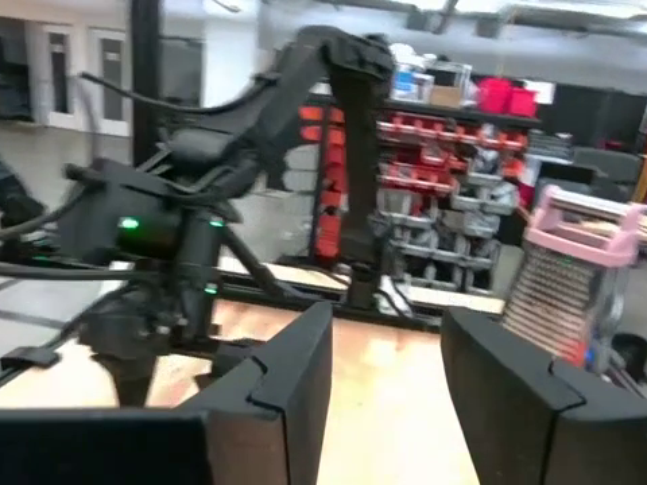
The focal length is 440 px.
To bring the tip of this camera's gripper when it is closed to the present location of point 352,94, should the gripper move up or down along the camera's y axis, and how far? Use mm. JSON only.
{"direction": "up", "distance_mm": 202}

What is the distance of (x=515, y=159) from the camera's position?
216.9cm

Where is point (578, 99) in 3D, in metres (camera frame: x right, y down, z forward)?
(2.296, -1.290, 3.807)

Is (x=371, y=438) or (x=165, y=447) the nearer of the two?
(x=165, y=447)

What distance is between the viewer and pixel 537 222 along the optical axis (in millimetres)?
547

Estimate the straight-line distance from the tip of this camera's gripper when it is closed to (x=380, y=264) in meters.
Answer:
0.575

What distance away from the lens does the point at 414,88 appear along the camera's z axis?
2.278 meters

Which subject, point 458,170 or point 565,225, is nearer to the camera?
point 565,225

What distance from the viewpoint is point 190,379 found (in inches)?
20.66

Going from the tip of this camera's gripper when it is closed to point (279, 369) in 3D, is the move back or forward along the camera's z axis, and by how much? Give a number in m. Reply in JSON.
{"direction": "back", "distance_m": 0.039}

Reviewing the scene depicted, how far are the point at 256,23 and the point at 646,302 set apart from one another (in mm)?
4583

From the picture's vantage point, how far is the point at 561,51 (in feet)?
13.398

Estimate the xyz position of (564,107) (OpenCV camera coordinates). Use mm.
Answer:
(2177, -1225, 3841)

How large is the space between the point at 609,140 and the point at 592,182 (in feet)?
7.442

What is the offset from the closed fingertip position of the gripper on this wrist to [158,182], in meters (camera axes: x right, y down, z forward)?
(-0.146, -0.067, 0.243)

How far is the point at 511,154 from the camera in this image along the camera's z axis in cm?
216.3

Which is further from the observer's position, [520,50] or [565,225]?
[520,50]

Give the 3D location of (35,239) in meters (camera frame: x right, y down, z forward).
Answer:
(-0.511, -0.006, 0.795)

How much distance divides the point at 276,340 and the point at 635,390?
644 mm

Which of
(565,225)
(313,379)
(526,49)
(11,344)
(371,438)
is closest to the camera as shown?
(313,379)

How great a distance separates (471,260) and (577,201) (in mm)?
1860

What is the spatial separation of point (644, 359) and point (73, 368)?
0.799 metres

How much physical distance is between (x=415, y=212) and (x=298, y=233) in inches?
40.13

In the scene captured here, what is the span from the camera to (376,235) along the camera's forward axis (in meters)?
0.645

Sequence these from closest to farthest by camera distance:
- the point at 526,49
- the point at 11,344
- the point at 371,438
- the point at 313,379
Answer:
the point at 313,379 → the point at 371,438 → the point at 11,344 → the point at 526,49

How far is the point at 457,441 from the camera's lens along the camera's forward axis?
46.3 centimetres

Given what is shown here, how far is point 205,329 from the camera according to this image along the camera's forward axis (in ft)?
1.230
